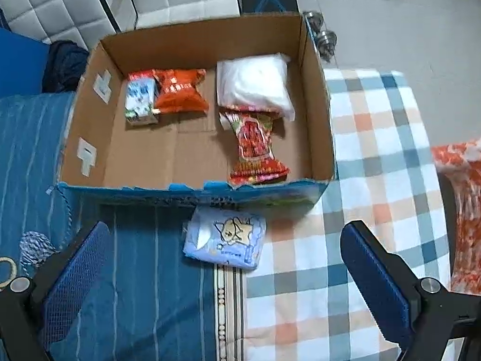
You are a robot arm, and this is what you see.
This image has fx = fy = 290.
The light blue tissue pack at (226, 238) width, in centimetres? 9.9 centimetres
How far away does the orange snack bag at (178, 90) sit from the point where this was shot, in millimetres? 431 millimetres
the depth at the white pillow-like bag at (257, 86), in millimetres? 400 millimetres
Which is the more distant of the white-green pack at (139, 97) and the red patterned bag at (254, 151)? the white-green pack
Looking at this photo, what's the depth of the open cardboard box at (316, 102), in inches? 14.6 inches
